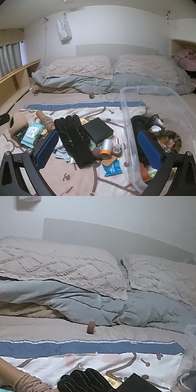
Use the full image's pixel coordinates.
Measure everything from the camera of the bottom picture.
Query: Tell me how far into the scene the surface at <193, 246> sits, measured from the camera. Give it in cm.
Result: Roughly 126.7 centimetres.
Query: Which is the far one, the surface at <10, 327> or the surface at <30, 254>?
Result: The surface at <30, 254>.
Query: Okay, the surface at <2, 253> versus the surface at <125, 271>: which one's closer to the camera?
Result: The surface at <2, 253>.
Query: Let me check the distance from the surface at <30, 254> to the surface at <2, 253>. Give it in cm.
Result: Roughly 12.0 centimetres.
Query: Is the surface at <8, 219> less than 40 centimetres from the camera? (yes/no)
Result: No.
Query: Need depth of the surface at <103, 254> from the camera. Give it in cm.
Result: Roughly 89.4 centimetres.
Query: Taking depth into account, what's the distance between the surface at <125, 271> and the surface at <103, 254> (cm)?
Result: Roughly 14.4 centimetres.
